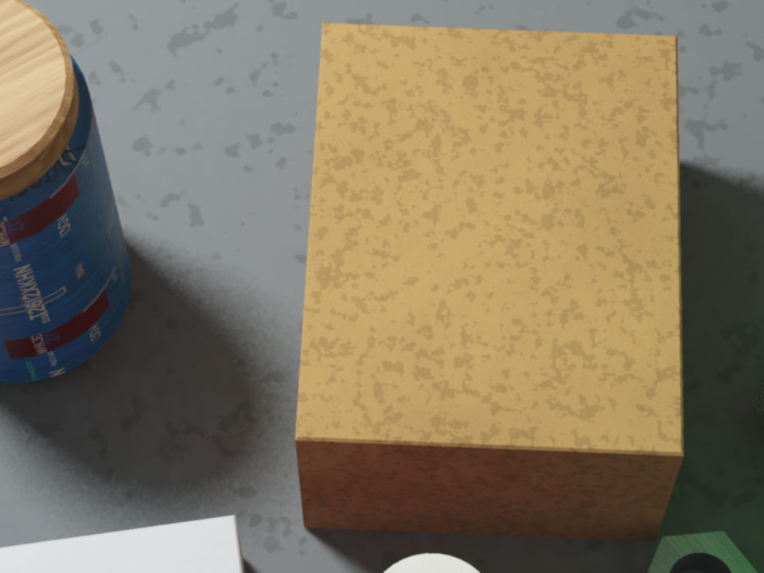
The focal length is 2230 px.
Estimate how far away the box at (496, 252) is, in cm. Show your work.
Real size ≈ 15.5 cm
Edges: (486, 534), (504, 29)
Size in pixels = √((504 - 486)² + (534 - 29)²) = 505 px
Depth = focal length · real size / size in pixels = 2230 · 15.5 / 505 = 68.4 cm
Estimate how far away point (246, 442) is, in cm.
70.2
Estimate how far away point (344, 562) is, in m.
0.685
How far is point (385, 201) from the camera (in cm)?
65.4
